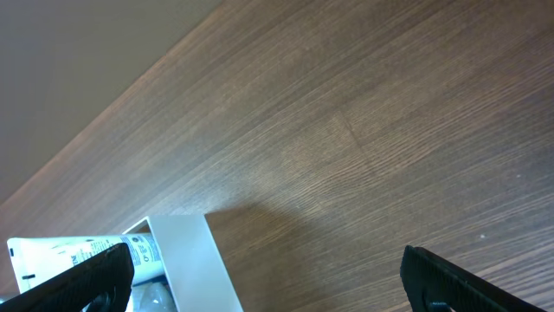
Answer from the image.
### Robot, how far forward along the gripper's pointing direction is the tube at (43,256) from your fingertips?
4.2 inches

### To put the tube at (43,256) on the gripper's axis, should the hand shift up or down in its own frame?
Down

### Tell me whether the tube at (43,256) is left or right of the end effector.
Left

